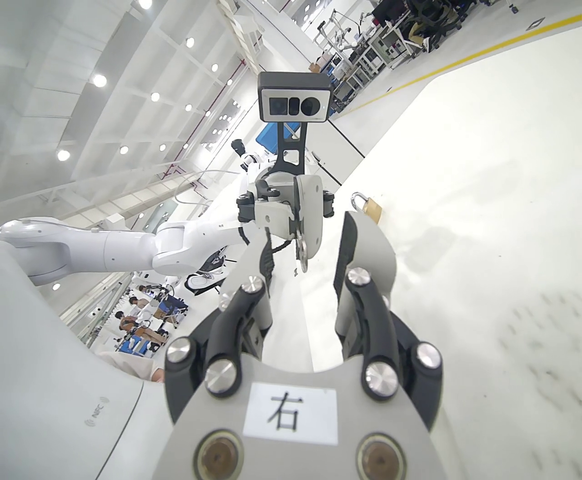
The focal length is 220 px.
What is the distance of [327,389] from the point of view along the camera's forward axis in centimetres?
5.4

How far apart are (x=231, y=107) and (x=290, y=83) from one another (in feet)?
21.750

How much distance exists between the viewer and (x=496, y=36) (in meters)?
1.854

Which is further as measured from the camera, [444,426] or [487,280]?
[487,280]

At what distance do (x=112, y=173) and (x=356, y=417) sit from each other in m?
6.424

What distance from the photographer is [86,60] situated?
268.1 centimetres

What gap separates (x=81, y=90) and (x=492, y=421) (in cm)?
479.0

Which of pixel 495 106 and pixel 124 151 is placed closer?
pixel 495 106

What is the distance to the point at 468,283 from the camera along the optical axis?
18.7 cm

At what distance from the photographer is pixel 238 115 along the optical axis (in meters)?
5.864

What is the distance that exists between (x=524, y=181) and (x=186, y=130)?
702.5 cm

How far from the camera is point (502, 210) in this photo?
0.200 m

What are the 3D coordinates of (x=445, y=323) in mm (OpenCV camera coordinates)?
(137, 84, 183)

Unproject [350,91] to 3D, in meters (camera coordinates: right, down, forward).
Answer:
(1.474, -3.332, 5.196)

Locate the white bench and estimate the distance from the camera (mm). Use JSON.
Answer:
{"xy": [477, 181], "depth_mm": 245}

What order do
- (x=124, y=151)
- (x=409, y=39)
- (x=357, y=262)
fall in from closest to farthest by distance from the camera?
(x=357, y=262), (x=409, y=39), (x=124, y=151)

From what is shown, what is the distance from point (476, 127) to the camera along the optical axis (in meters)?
0.298

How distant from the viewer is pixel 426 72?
287.4 cm

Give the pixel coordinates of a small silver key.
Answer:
(300, 254)
